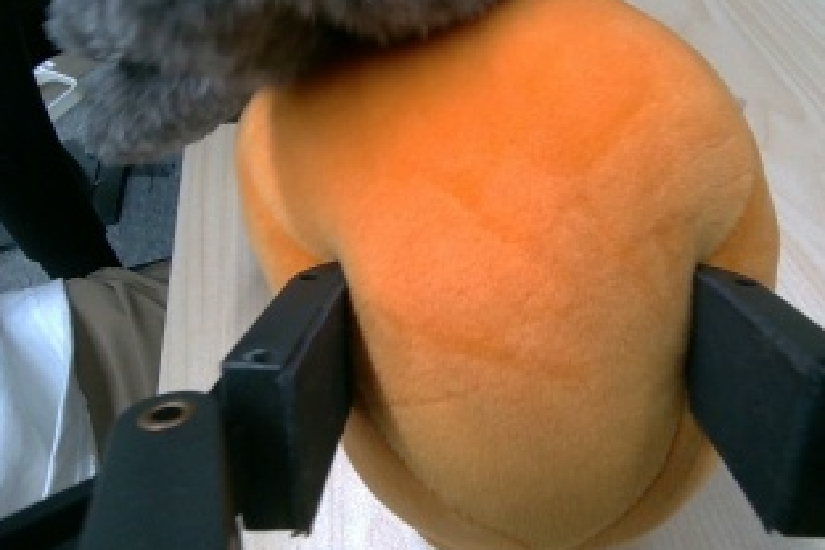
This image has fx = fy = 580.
The real-world width of the orange plush is close to 2.8 in.
